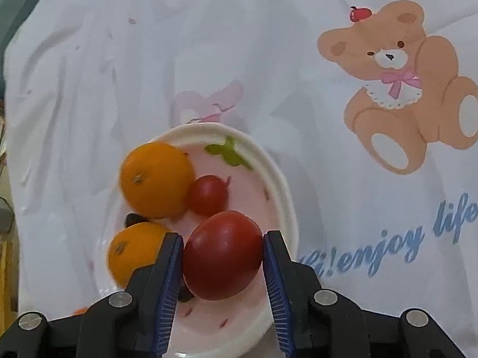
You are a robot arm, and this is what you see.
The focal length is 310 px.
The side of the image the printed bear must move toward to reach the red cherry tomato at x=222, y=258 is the left.
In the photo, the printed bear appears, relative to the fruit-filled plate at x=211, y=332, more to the right.
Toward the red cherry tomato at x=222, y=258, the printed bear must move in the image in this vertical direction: down.
